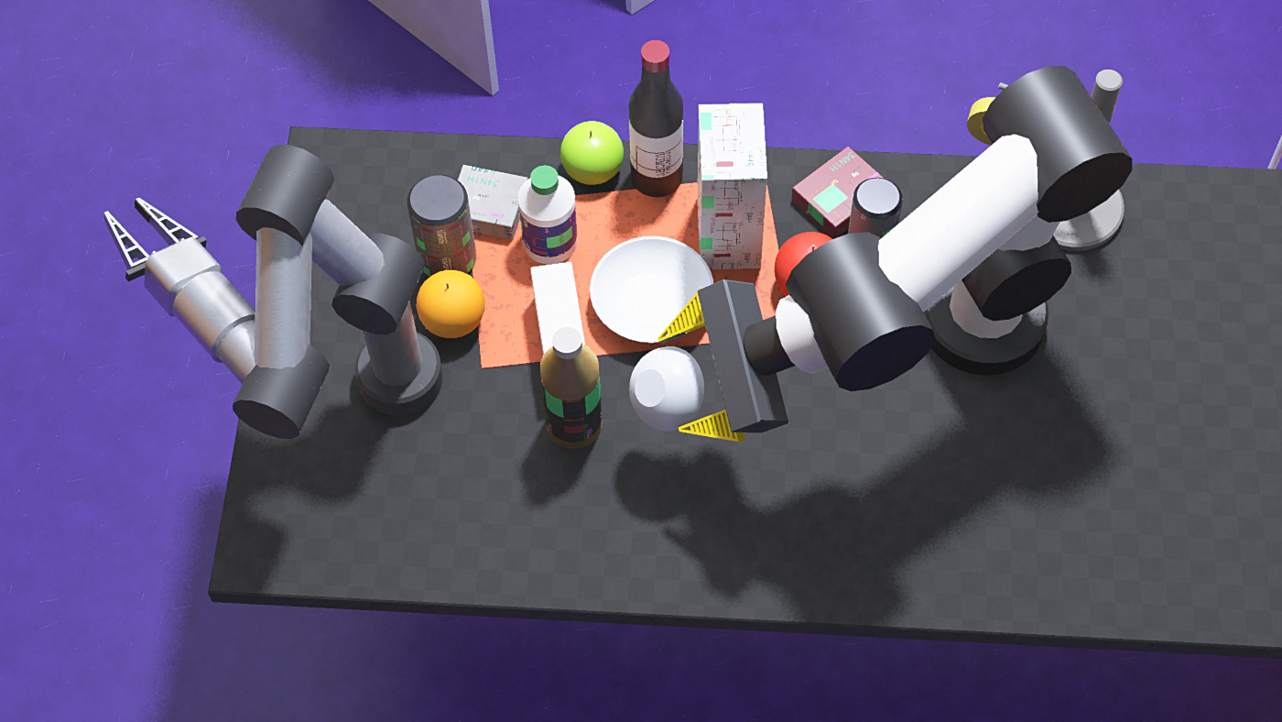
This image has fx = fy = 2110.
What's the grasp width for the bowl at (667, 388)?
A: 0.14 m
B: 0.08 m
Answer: B
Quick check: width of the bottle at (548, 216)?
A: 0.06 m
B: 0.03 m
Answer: A
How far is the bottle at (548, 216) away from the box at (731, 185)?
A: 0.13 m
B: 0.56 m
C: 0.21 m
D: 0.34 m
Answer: C
